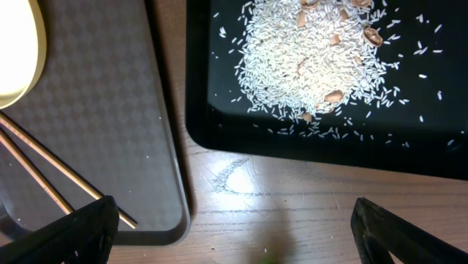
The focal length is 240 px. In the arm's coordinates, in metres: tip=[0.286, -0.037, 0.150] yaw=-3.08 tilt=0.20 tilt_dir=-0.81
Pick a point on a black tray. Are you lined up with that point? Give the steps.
Black tray: at (221, 129)
Where the gripper would land: (252, 122)
Offset right in the image ~ -0.033 m
Offset up in the image ~ -0.008 m
Image right, in the arm's axes = (cos(yaw), sin(yaw)) = (cos(-3.08), sin(-3.08)) = (-0.998, -0.062)
Image up, in the arm's axes = (-sin(yaw), cos(yaw)) = (0.062, -0.998)
Move = offset right * image right + offset up * image up = -0.033 * (-0.998, -0.062) + (-0.008) * (0.062, -0.998) = (0.032, 0.010) m
New position = tip + move = (0.286, -0.037) + (0.032, 0.010) = (0.318, -0.027) m
Length of the move = sqrt(0.032**2 + 0.010**2) = 0.034 m
Lined up (within 0.02 m)? 0.034 >= 0.02, so no
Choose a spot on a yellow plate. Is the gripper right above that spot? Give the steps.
Yellow plate: at (23, 46)
Where the gripper would land: (252, 122)
Offset right in the image ~ -0.251 m
Offset up in the image ~ 0.077 m
Image right, in the arm's axes = (cos(yaw), sin(yaw)) = (cos(-3.08), sin(-3.08)) = (-0.998, -0.062)
Image up, in the arm's axes = (-sin(yaw), cos(yaw)) = (0.062, -0.998)
Move = offset right * image right + offset up * image up = -0.251 * (-0.998, -0.062) + 0.077 * (0.062, -0.998) = (0.255, -0.061) m
New position = tip + move = (0.286, -0.037) + (0.255, -0.061) = (0.541, -0.098) m
Length of the move = sqrt(0.255**2 + (-0.061)**2) = 0.262 m
Lined up (within 0.02 m)? 0.262 >= 0.02, so no
